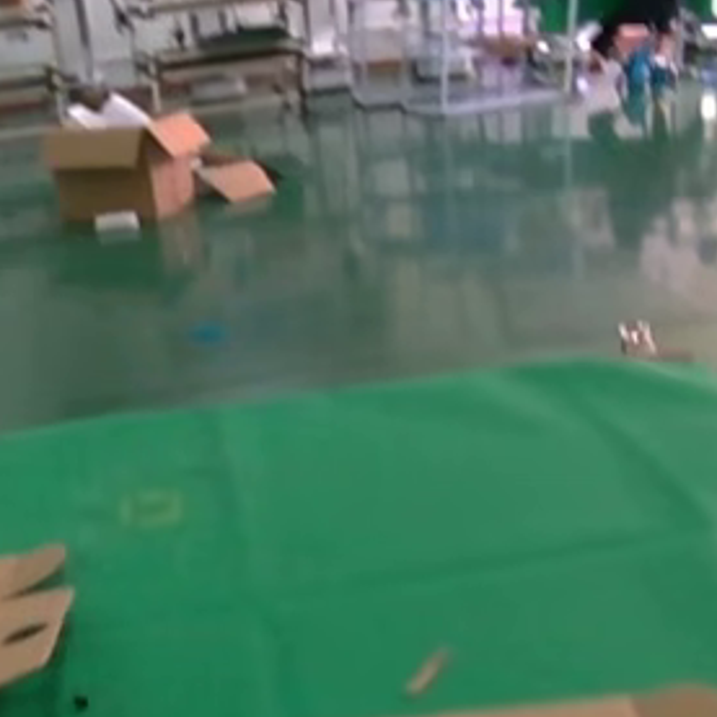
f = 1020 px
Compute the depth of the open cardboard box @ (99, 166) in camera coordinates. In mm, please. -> ~4159 mm
